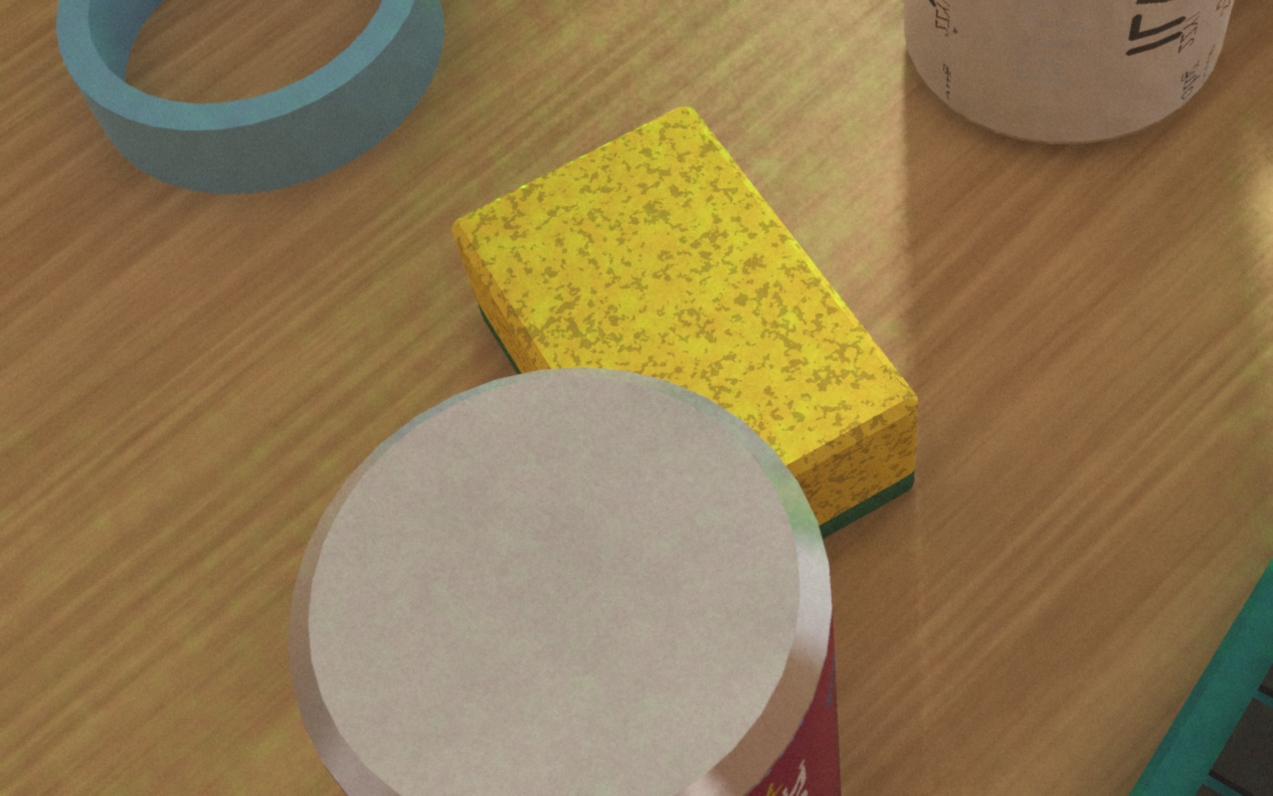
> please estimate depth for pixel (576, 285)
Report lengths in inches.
approximately 13.4 in
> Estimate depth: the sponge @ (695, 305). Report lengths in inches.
approximately 13.1 in
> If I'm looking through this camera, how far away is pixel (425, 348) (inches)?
approximately 14.9 in
